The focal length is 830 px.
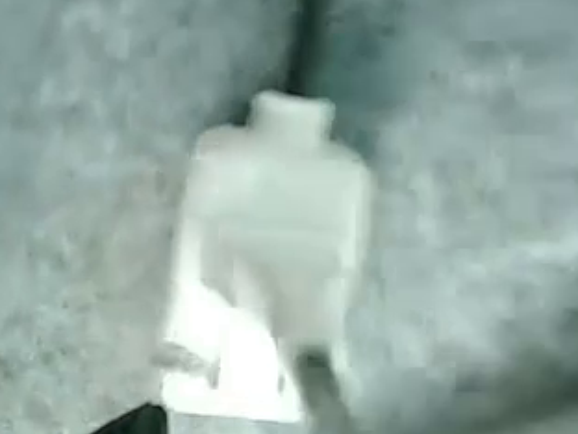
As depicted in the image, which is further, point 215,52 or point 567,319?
point 567,319

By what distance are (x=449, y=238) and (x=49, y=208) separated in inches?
2.93

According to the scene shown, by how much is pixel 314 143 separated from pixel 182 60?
0.027 m

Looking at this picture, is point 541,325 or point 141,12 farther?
point 541,325

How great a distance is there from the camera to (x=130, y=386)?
6.56 inches

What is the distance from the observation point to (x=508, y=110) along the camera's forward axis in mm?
150

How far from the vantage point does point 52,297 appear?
0.520ft

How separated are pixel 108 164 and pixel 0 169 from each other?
19 mm

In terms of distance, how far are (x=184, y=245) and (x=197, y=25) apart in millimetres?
37

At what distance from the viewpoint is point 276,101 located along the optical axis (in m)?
0.141

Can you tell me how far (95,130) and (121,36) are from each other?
1.7cm

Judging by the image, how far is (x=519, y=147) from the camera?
0.152 m

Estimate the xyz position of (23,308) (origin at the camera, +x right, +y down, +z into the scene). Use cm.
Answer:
(-5.2, 1.8, 15.9)

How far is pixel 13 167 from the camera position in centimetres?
14.9

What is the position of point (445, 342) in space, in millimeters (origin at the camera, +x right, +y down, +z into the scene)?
(31, 25, 166)

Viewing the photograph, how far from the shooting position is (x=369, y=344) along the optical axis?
16.6cm

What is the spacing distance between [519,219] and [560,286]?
17mm

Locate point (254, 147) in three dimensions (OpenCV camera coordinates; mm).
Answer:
(-6, -11, 140)

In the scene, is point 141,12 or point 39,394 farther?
point 39,394

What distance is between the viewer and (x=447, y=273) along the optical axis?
161 millimetres

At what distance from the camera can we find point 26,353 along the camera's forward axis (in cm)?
16.2
